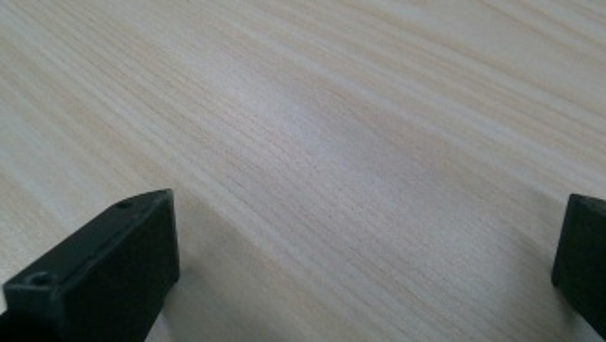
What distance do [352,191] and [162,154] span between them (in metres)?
0.06

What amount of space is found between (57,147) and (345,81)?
88 mm

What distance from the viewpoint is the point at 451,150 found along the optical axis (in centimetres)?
11.3

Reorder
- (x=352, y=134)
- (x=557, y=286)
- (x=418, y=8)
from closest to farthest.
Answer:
1. (x=557, y=286)
2. (x=352, y=134)
3. (x=418, y=8)

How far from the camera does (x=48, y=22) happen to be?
0.14m

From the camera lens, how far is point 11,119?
12.6 cm

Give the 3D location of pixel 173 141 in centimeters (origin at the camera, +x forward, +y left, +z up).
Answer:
(11.9, 3.8, 0.9)

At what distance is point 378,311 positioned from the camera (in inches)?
3.68

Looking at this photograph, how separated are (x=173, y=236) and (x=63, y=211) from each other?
0.05 m

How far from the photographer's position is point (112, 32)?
0.14m

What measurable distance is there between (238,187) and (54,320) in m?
0.06

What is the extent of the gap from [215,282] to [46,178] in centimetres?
5.9

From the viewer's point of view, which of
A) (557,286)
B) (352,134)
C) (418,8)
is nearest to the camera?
(557,286)

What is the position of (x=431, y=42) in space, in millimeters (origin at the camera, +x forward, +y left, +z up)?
(132, -43, 43)

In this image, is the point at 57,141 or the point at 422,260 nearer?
the point at 422,260

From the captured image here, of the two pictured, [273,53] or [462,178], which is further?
[273,53]

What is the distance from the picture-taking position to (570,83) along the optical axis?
122 millimetres

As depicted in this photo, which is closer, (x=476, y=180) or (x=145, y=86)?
(x=476, y=180)

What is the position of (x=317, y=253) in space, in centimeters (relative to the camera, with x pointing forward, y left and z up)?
(10.1, -0.4, -2.1)

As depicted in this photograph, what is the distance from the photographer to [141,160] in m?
0.12

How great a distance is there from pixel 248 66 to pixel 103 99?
0.151 feet

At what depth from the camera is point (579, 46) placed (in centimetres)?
12.8

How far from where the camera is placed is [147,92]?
128 millimetres
